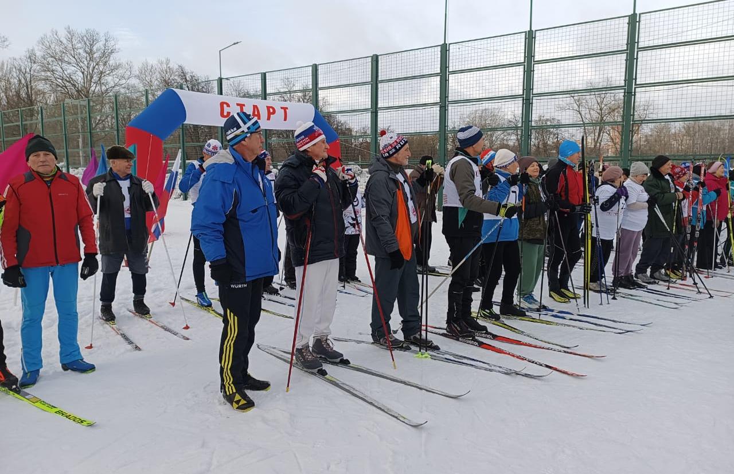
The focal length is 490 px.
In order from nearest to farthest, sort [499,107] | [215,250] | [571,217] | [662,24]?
[215,250] → [571,217] → [662,24] → [499,107]

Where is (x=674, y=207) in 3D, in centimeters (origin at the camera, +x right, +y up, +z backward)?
(495, 48, -782)

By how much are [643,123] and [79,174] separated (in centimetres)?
2333

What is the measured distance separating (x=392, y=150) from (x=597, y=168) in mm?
9447

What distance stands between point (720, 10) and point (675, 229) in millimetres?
6038

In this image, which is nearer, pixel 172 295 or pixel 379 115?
pixel 172 295

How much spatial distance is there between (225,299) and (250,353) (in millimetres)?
1257

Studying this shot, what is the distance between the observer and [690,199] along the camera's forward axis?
8.05 m

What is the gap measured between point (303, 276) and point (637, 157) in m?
10.8

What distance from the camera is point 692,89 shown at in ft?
35.9

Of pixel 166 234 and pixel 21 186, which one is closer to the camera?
pixel 21 186

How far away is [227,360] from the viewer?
3.21 metres

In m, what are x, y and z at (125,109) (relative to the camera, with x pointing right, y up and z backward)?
(-10.80, 5.71, -21.75)

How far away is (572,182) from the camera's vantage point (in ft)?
20.0

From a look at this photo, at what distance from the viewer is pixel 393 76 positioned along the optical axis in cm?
1512

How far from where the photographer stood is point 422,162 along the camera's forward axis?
20.0 feet

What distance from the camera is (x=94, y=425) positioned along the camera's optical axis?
9.59ft

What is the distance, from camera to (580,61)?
12320 mm

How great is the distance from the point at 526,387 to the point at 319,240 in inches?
72.8

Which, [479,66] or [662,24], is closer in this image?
[662,24]

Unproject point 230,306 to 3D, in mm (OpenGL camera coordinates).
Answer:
(-900, -458, -3195)

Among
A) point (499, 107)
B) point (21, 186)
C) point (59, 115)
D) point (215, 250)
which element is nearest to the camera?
point (215, 250)

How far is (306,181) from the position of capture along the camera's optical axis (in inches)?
139
